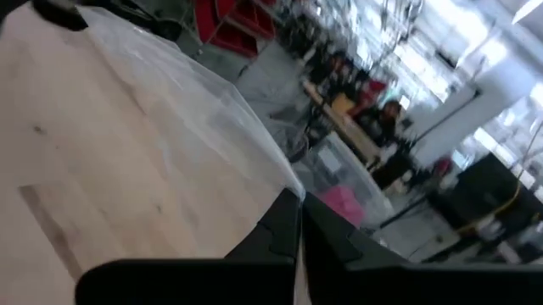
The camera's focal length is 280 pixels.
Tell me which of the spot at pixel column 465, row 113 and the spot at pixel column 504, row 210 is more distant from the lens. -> The spot at pixel column 465, row 113
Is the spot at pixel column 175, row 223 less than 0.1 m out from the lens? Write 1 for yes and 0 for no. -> 0
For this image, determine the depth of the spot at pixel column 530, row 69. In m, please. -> 2.8 m
